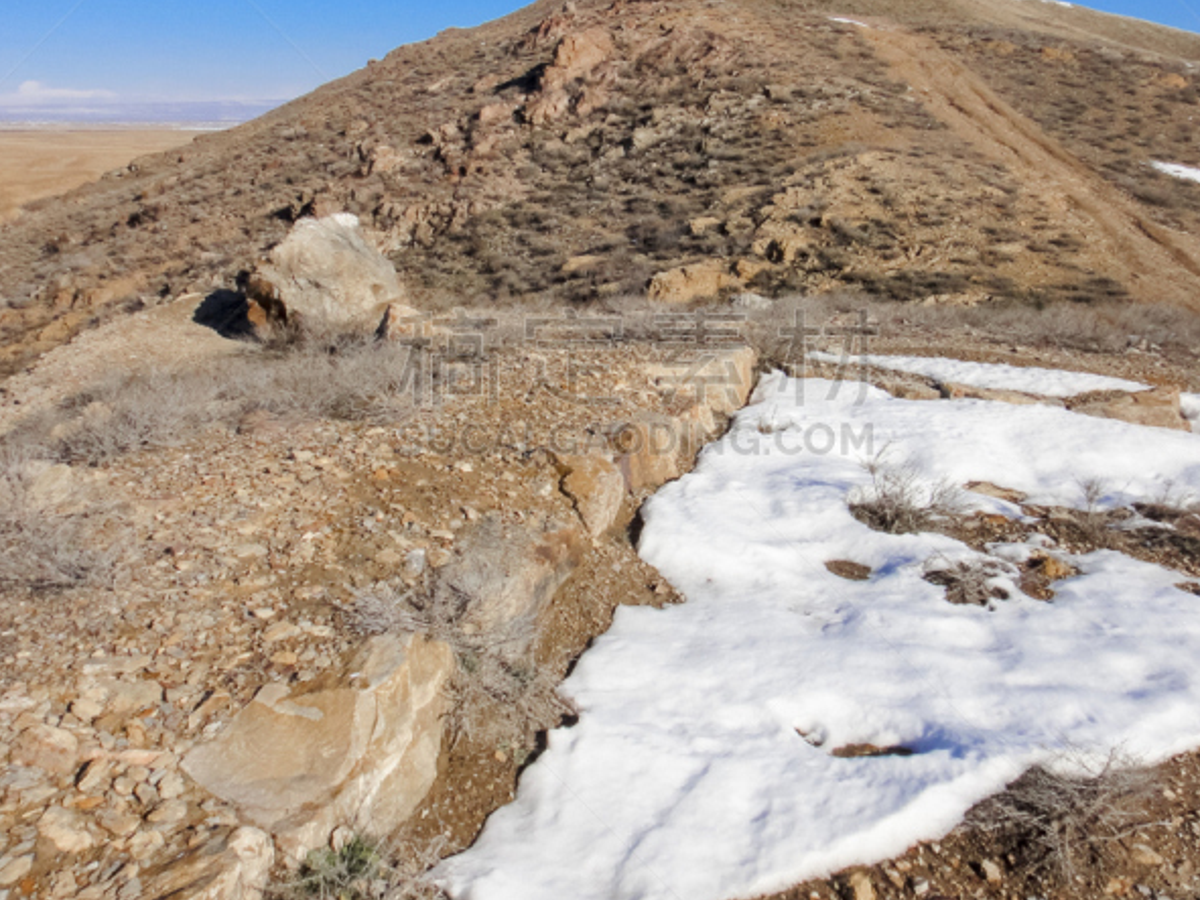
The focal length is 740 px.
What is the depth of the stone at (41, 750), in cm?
238.7
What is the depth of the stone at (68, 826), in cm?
216.6
